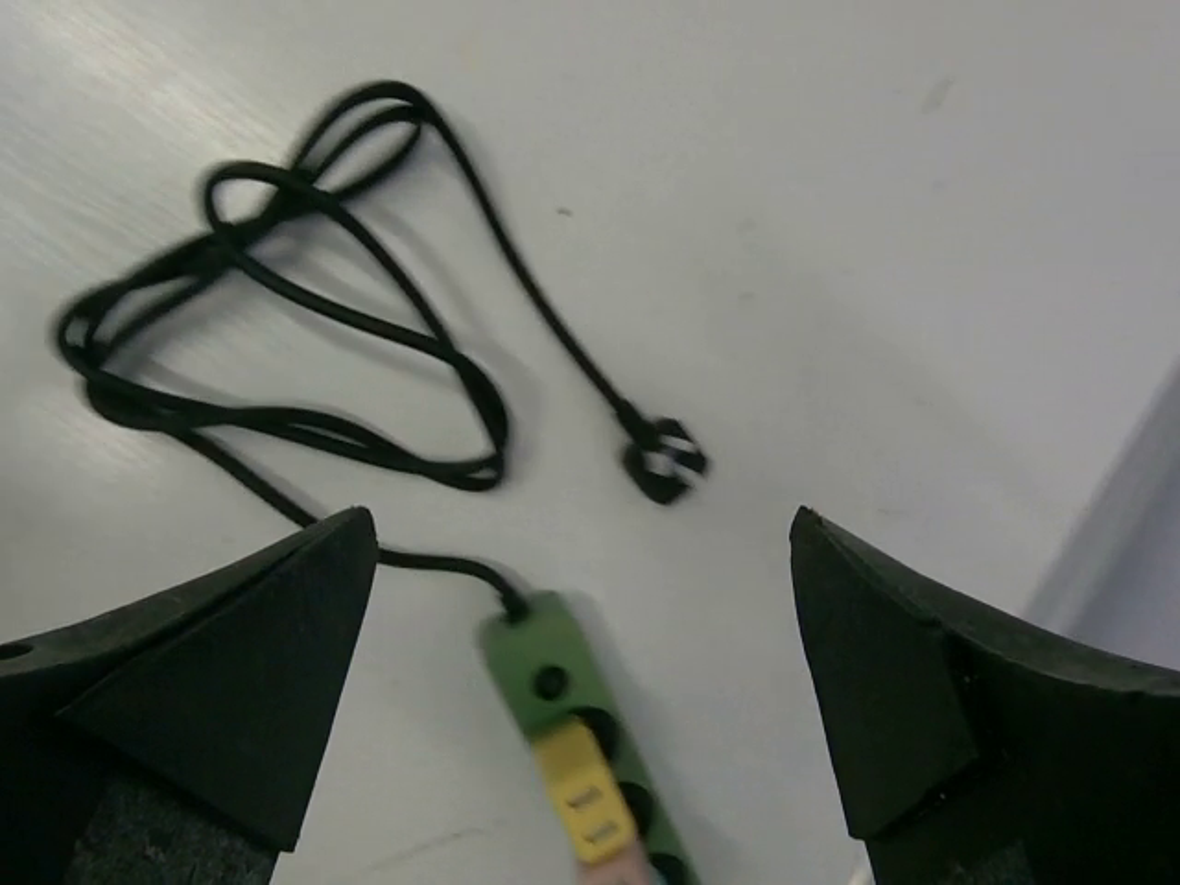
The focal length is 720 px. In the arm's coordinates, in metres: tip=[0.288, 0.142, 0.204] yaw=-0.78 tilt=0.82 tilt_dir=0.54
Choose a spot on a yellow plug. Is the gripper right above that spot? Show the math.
Yellow plug: pixel (587, 801)
Where the gripper would land: (497, 450)
Error right in the picture ≈ 0.030 m
Error up in the picture ≈ -0.139 m
Picture right, in the arm's axes = (cos(yaw), sin(yaw)) = (cos(-0.78), sin(-0.78)) = (0.711, -0.703)
Picture up, in the arm's axes = (-sin(yaw), cos(yaw)) = (0.703, 0.711)
Move = error right · picture right + error up · picture up = 0.030 · (0.711, -0.703) + (-0.139) · (0.703, 0.711) = (-0.076, -0.120) m
Target = tip + move = (0.288, 0.142) + (-0.076, -0.120) = (0.212, 0.022) m
Length of the move = √((-0.076)² + (-0.120)²) = 0.142 m
Lined up (within 0.02 m)? 0.142 ≥ 0.02, so no
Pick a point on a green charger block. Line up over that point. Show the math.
Green charger block: pixel (539, 659)
Where the gripper would land: (497, 450)
Error right in the picture ≈ 0.018 m
Error up in the picture ≈ -0.098 m
Picture right, in the arm's axes = (cos(yaw), sin(yaw)) = (cos(-0.78), sin(-0.78)) = (0.711, -0.703)
Picture up, in the arm's axes = (-sin(yaw), cos(yaw)) = (0.703, 0.711)
Move = error right · picture right + error up · picture up = 0.018 · (0.711, -0.703) + (-0.098) · (0.703, 0.711) = (-0.056, -0.082) m
Target = tip + move = (0.288, 0.142) + (-0.056, -0.082) = (0.232, 0.060) m
Length of the move = √((-0.056)² + (-0.082)²) = 0.099 m
Already lined up (within 0.02 m)? 0.099 ≥ 0.02, so no
